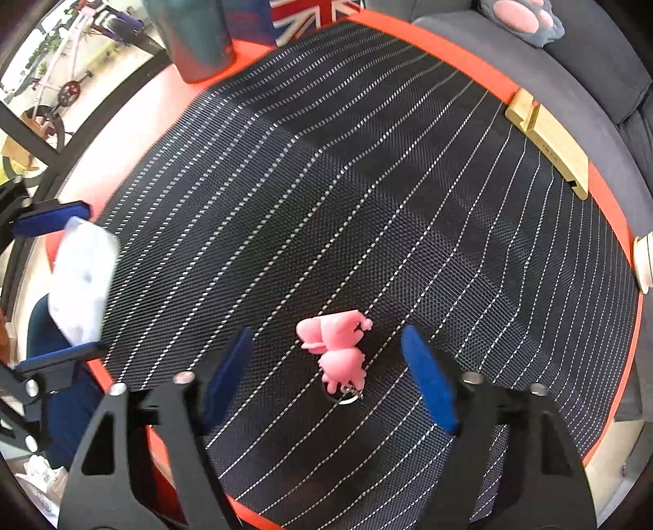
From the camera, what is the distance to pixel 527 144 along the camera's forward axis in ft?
0.541

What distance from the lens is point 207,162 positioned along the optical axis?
15.5cm

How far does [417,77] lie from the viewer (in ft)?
0.579

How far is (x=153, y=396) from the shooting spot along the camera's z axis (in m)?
0.061

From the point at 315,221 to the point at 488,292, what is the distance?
0.115 m

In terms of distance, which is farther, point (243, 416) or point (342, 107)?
point (342, 107)

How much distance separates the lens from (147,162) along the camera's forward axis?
158 millimetres

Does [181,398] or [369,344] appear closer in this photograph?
[181,398]

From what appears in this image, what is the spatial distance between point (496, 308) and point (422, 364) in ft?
0.263

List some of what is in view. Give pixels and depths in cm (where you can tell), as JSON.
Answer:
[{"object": "black striped mat", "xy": [327, 184], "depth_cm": 14.7}, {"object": "tray", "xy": [82, 277]}]

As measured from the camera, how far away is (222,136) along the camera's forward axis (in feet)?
0.516

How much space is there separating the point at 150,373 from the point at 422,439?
0.592 feet

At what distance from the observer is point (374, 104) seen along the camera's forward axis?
0.167 metres

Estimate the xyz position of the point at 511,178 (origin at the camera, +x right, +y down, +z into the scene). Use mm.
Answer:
(152, -70, 156)

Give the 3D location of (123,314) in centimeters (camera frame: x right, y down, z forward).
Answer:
(-14.5, 3.6, 13.4)

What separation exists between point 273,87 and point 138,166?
5.26 inches

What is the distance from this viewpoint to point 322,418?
124 mm

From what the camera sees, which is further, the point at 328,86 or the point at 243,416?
the point at 328,86
